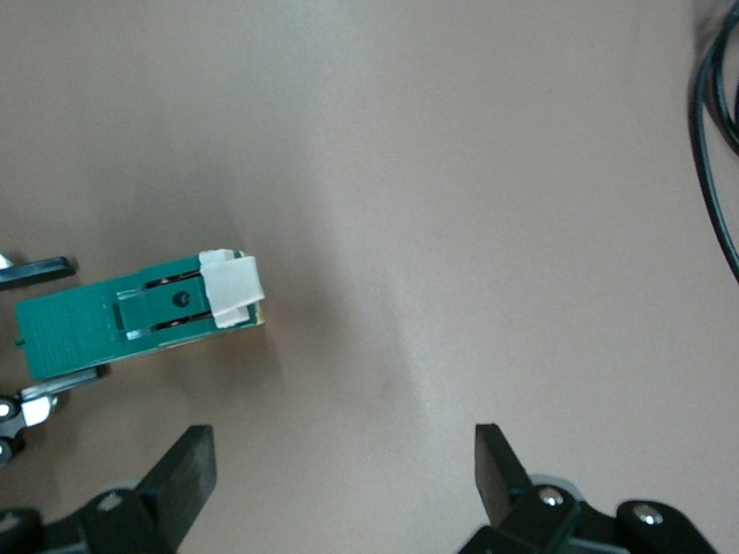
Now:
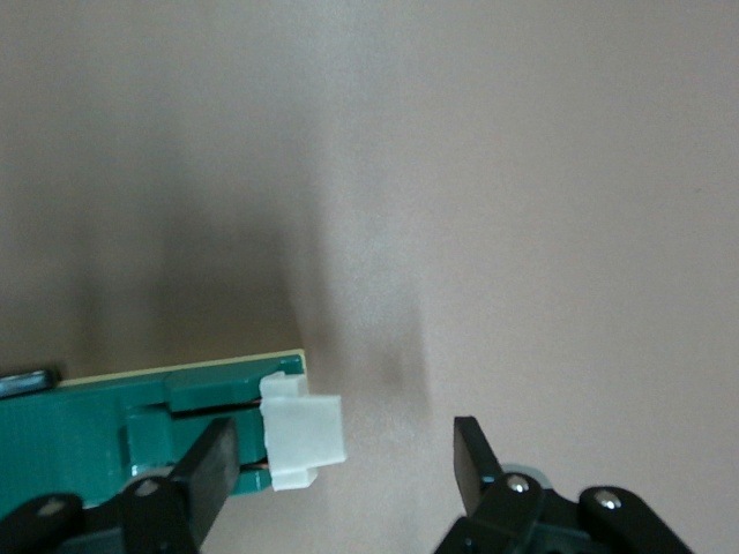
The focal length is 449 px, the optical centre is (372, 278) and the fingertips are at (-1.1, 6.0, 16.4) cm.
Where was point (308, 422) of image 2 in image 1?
[233, 276]
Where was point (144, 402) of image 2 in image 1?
[129, 288]
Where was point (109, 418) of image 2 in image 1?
[106, 301]
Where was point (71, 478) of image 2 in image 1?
[87, 347]
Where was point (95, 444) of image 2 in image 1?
[99, 320]
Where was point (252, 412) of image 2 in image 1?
[197, 278]
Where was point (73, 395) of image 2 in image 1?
[82, 288]
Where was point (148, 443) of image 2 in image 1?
[134, 316]
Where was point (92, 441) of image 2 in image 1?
[98, 318]
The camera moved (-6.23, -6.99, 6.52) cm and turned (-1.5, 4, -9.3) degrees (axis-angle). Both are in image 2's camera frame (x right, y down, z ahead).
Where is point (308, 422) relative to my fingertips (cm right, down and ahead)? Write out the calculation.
In image 1: (233, 276)
Lens distortion: small
With the camera's turn undone = (233, 276) rotated by (1.5, -4, 9.3) degrees = (201, 238)
Disparity in y = 238 - 422 = -184 px
Pixels from centre = 238 - 278 = -40 px
Depth = (focal length · move down - pixels from centre · move ahead) / disparity = (449 · (-6.99) - (-40) · 6.52) / (-184) = (-3138.51 - (-260.8)) / (-184) = -2877.71 / (-184) = 15.6 cm
Right of the camera = (x - centre x) · depth / focal length = (308 - 372) · 15.6 / 449 = -2.2 cm
Down from the camera = (y - centre y) · depth / focal length = (422 - 278) · 15.6 / 449 = 5.0 cm
From the fingertips = (right, down, depth) - fingertips = (-2.2, 5.0, 15.6) - (-1.1, 6.0, 16.4) = (-1.1, -1.0, -0.8) cm
If I closed now, would that point be between the fingertips? yes
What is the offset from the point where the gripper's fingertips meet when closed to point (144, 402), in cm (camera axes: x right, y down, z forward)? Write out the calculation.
In image 1: (129, 288)
Lens distortion: small
With the camera's turn undone = (129, 288) rotated by (1.5, -4, 9.3) degrees = (89, 233)
Disparity in y = 233 - 402 = -169 px
Pixels from centre = 233 - 278 = -45 px
Depth = (focal length · move down - pixels from centre · move ahead) / disparity = (449 · (-6.99) - (-45) · 6.52) / (-169) = (-3138.51 - (-293.4)) / (-169) = -2845.11 / (-169) = 16.8 cm
Right of the camera = (x - centre x) · depth / focal length = (144 - 372) · 16.8 / 449 = -8.5 cm
Down from the camera = (y - centre y) · depth / focal length = (402 - 278) · 16.8 / 449 = 4.6 cm
From the fingertips = (right, down, depth) - fingertips = (-8.5, 4.6, 16.8) - (-1.1, 6.0, 16.4) = (-7.4, -1.4, 0.4) cm
If I closed now, would that point be between the fingertips? no
